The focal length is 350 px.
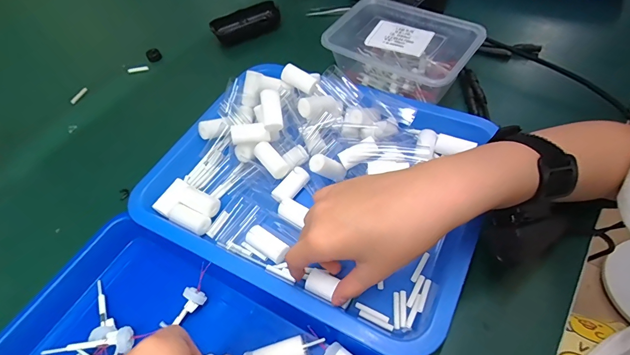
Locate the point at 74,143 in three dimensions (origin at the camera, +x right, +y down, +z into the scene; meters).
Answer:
(-0.324, -0.046, 0.478)

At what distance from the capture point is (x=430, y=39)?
41.8 centimetres

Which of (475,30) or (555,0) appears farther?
(555,0)

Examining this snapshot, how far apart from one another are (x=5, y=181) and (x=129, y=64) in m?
0.238

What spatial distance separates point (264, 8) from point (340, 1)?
0.124 metres

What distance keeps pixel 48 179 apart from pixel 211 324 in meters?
0.311

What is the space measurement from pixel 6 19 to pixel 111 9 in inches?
9.67

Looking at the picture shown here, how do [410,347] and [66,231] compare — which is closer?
[410,347]

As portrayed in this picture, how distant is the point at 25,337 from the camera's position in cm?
31.4

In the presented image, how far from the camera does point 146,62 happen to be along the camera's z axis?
558 millimetres

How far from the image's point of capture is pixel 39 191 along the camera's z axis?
1.427 feet

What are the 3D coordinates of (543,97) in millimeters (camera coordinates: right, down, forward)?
(281, -98, 427)

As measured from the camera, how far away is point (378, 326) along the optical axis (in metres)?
0.286

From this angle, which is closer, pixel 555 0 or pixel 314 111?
pixel 314 111

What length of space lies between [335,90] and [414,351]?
279 millimetres

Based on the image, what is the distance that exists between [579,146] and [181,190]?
38.0cm

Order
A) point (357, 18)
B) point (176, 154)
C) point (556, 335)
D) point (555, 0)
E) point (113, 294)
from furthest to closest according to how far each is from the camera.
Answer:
point (555, 0)
point (357, 18)
point (176, 154)
point (113, 294)
point (556, 335)

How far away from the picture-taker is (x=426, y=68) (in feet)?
1.479

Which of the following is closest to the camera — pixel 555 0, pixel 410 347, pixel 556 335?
pixel 410 347

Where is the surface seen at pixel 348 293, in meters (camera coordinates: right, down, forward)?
(0.026, 0.089, 0.263)

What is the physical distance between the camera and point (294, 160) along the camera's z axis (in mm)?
365

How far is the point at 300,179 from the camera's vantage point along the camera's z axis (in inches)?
14.63

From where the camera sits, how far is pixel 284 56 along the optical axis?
0.566 metres
